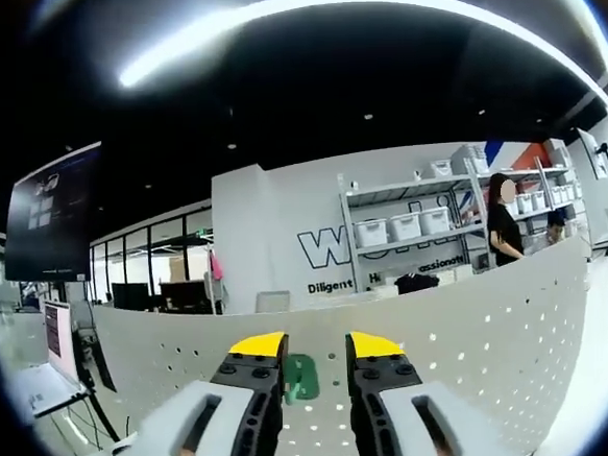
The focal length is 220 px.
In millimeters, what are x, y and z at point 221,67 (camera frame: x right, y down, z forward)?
(-728, -1391, 1441)

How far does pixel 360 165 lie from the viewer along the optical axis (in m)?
2.760

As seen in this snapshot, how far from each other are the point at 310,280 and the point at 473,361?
8.390 feet

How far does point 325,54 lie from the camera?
1458 millimetres

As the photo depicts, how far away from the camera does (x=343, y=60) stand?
1.515m

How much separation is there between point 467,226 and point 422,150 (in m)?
1.301

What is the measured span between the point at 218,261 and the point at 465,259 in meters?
3.232

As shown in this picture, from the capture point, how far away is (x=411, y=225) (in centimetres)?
198.8

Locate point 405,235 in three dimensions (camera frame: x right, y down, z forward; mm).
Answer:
(988, 70, 2002)

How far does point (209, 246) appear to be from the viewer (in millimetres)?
2583

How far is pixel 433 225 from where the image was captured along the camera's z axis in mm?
1944

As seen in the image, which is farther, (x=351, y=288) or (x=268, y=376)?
(x=351, y=288)

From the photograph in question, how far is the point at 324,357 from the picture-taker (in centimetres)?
14.4

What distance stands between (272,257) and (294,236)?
1.245 feet

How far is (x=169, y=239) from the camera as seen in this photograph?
3.726 metres

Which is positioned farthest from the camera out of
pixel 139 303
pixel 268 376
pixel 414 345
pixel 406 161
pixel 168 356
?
pixel 406 161

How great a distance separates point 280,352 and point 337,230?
263.2cm

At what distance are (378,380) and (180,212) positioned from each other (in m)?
4.345

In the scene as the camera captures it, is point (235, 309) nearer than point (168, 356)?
No

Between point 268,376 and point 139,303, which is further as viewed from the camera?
point 139,303

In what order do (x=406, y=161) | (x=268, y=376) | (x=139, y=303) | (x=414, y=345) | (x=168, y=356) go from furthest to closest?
1. (x=406, y=161)
2. (x=139, y=303)
3. (x=168, y=356)
4. (x=414, y=345)
5. (x=268, y=376)

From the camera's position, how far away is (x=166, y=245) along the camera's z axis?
371.3cm

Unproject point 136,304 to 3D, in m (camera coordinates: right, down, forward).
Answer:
(-2.034, 0.903, 1.971)
